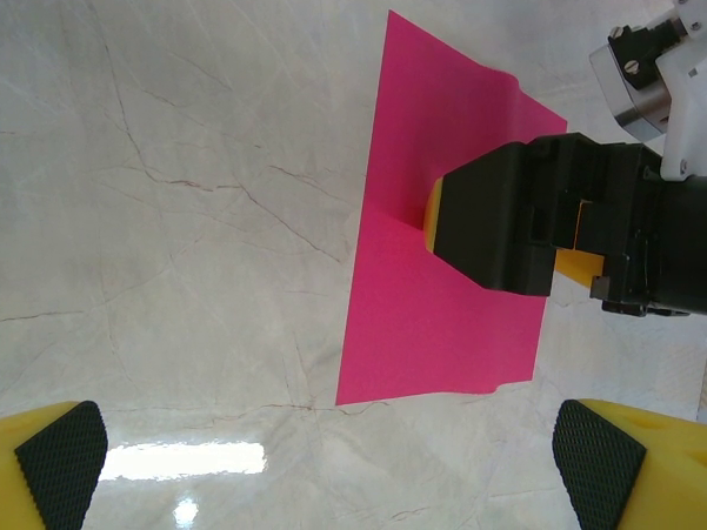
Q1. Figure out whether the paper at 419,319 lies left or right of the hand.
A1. right

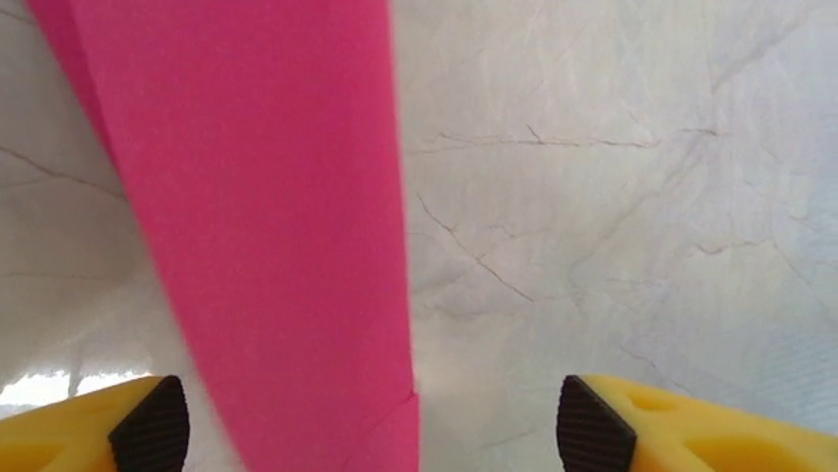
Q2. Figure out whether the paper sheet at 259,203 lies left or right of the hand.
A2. left

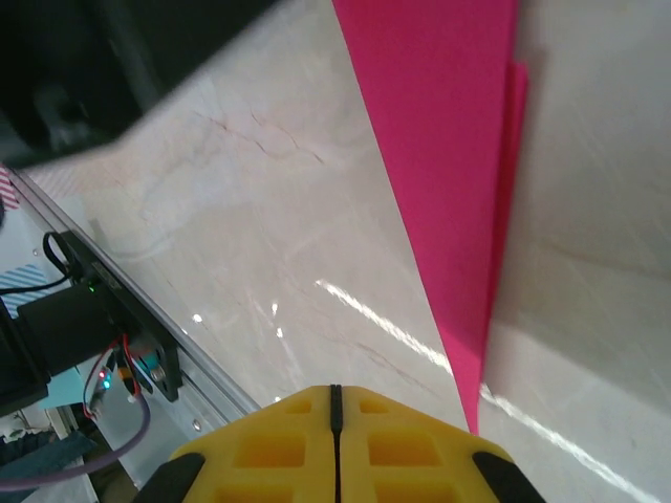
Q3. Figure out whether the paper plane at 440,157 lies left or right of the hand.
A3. right

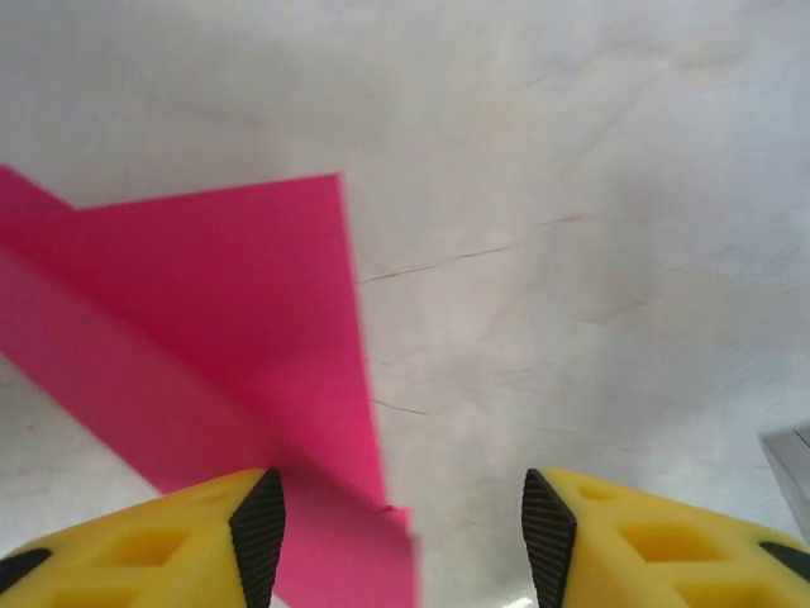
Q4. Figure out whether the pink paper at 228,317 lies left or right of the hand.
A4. left

